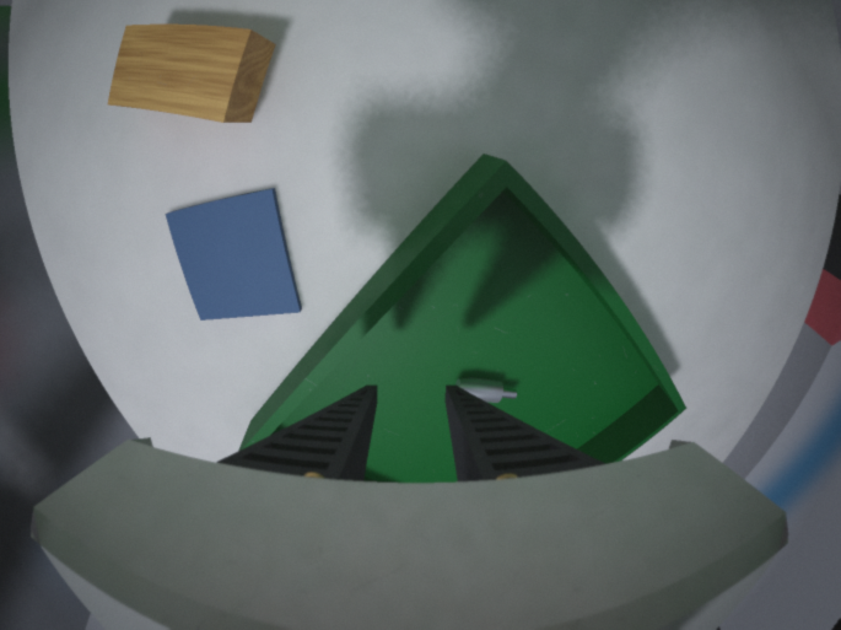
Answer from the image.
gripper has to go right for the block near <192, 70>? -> no
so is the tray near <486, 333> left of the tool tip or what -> no
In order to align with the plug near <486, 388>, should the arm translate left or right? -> right
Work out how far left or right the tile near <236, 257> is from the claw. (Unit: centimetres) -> left by 8.0 cm
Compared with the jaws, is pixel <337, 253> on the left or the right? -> left
